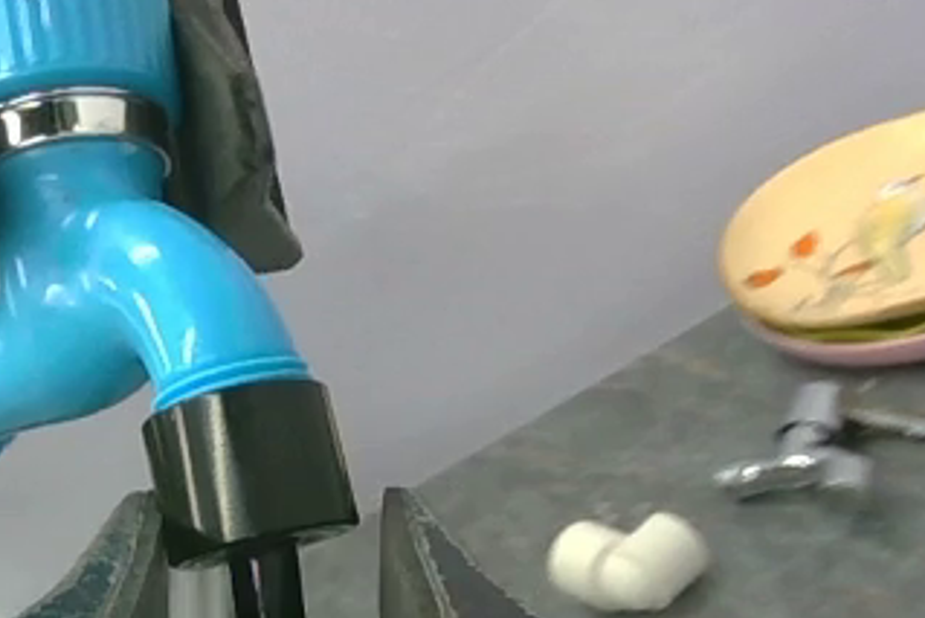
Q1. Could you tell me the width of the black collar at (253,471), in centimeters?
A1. 2.1

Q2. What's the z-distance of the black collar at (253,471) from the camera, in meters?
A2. 0.120

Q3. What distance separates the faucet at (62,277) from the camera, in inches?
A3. 5.7

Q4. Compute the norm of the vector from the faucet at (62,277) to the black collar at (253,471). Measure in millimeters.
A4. 42

